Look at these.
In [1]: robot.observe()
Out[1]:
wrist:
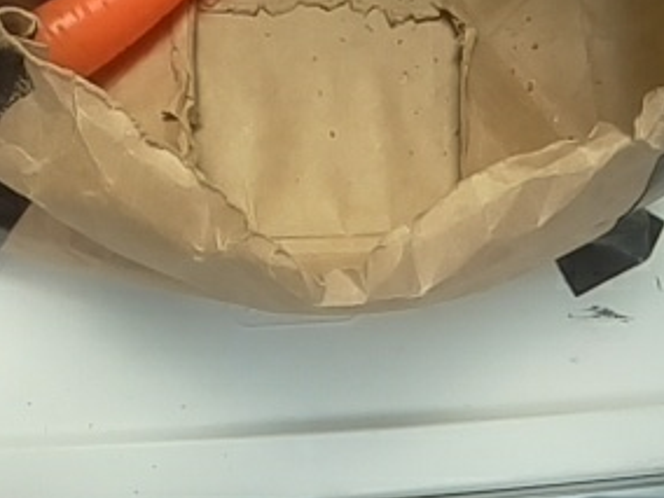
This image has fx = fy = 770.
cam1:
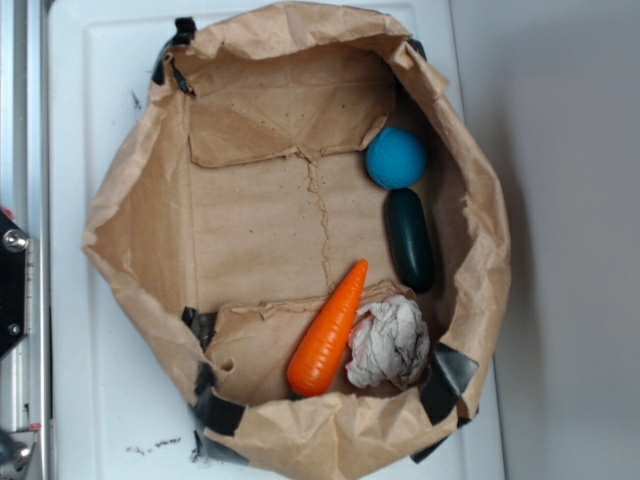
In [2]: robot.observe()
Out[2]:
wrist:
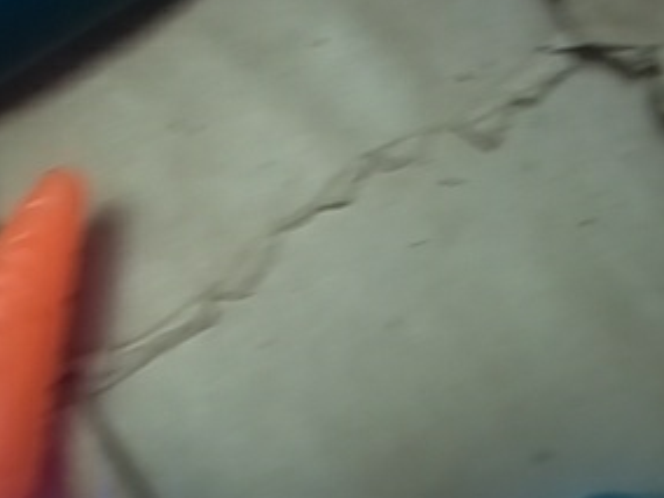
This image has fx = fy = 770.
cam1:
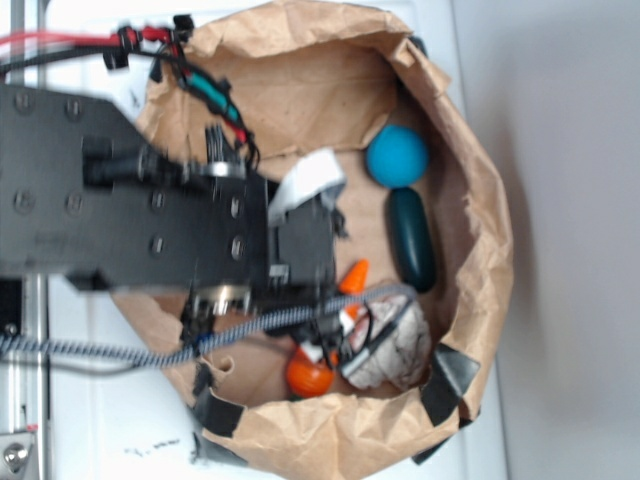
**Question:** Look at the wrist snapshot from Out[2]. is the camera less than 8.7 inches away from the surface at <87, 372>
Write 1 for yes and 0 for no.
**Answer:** 1

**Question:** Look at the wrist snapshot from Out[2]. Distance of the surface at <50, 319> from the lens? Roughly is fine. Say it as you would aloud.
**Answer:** four inches

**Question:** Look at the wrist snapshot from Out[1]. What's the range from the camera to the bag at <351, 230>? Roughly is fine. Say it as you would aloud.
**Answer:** eleven inches

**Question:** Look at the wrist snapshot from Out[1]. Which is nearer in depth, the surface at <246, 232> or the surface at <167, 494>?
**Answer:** the surface at <246, 232>

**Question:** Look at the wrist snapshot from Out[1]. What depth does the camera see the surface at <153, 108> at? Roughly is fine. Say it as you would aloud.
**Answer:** eleven inches

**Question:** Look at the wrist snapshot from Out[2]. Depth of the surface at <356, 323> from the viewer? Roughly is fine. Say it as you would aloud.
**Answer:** five inches

